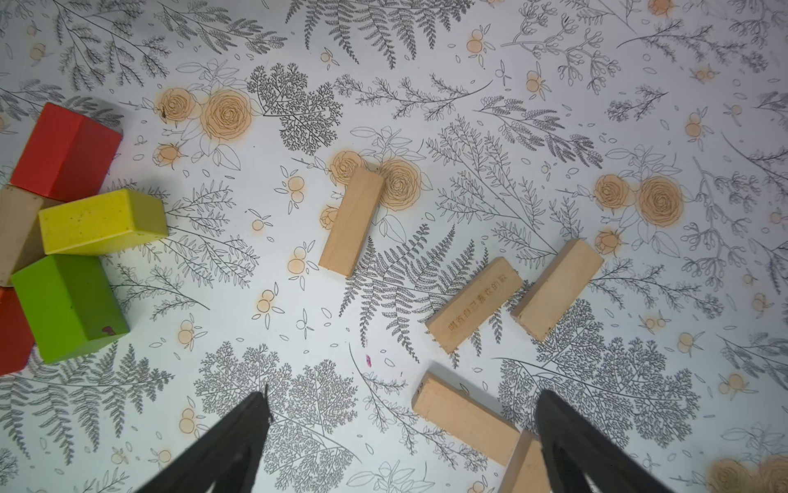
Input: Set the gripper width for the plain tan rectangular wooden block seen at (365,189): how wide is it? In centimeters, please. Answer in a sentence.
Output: The plain tan rectangular wooden block seen at (365,189) is approximately 2.5 cm in width.
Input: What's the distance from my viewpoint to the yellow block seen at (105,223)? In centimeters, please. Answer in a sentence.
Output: Along the camera's viewing axis, the yellow block seen at (105,223) is 18.6 cm out.
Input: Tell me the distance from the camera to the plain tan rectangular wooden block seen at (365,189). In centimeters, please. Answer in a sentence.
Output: In this image, the depth of the plain tan rectangular wooden block seen at (365,189) is roughly 20.8 cm.
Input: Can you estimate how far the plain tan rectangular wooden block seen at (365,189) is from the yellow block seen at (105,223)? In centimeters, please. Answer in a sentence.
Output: The yellow block seen at (105,223) and the plain tan rectangular wooden block seen at (365,189) sit about 17.7 cm from each other.
